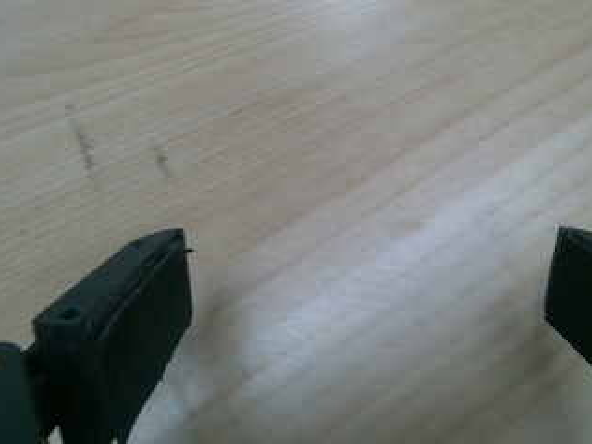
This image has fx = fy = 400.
- sensor-to-spot at (195,367) distance: 107 mm
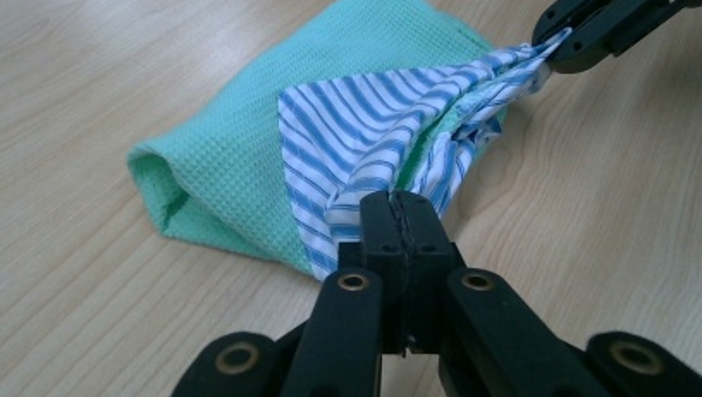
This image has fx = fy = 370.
- sensor-to-spot at (348,153) distance: 161 mm
